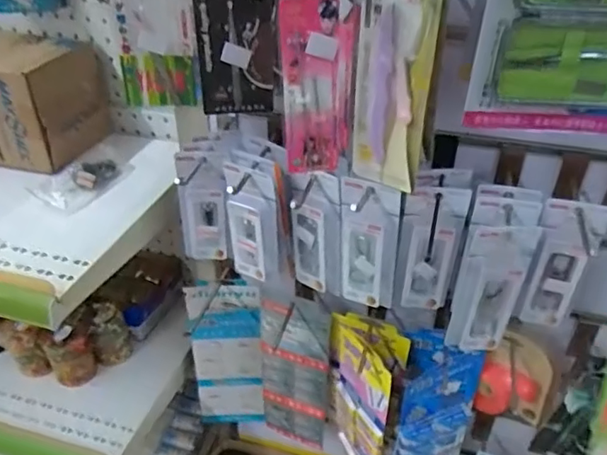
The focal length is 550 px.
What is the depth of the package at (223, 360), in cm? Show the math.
Endpoints: (221, 283), (237, 423)
True span ~ 20.9 cm
Span in the image = sqrt((237 - 221)**2 + (423 - 283)**2) = 141 px
Depth = focal length * true span / span in the image = 550 * 20.9 / 141 = 81.5 cm
